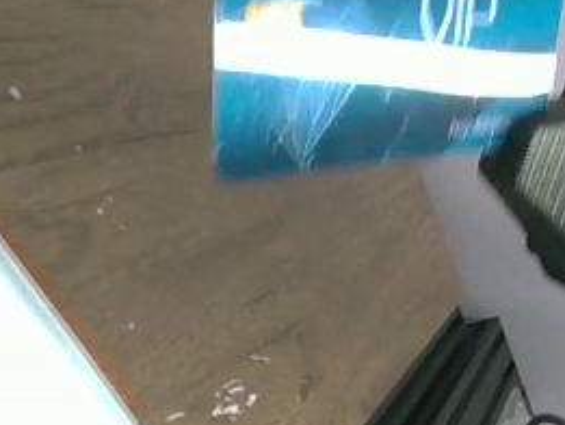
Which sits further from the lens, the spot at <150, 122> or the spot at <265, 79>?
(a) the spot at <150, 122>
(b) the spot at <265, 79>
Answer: (a)
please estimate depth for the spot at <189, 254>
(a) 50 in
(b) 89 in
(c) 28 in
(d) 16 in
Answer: (d)
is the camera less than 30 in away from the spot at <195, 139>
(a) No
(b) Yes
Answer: (b)
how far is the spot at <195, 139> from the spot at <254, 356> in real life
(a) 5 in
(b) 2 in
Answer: (a)
